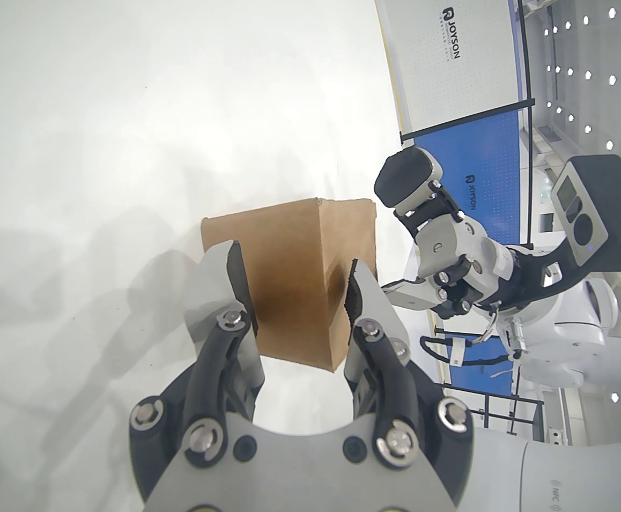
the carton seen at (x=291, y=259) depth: 11.9cm
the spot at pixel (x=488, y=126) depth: 236.5cm
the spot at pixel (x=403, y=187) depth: 23.8cm
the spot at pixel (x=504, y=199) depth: 261.3cm
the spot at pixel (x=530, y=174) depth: 245.0cm
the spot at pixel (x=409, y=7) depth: 214.8cm
